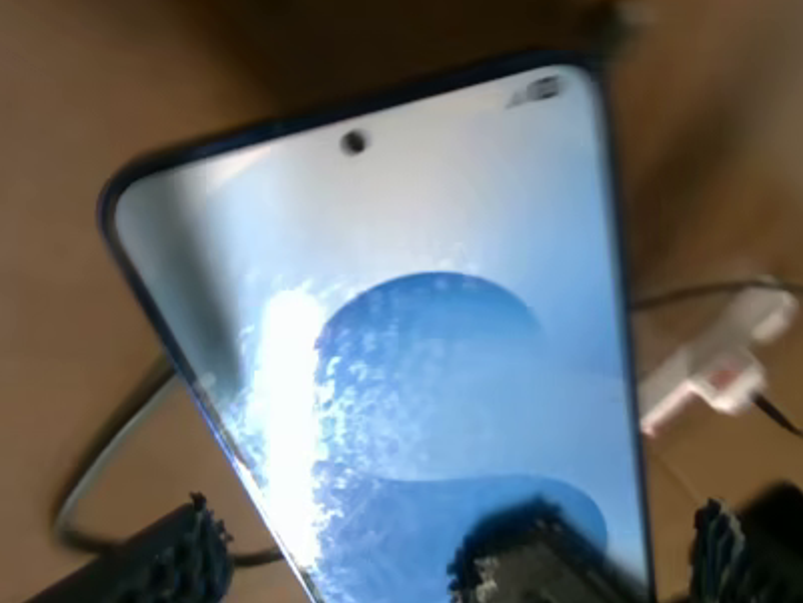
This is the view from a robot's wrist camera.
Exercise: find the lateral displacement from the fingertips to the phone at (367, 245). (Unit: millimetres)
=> I'd say 14 mm left.
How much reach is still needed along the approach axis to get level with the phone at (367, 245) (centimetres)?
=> 1.9 cm along the approach axis.
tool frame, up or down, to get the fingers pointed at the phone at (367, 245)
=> Move the gripper up.
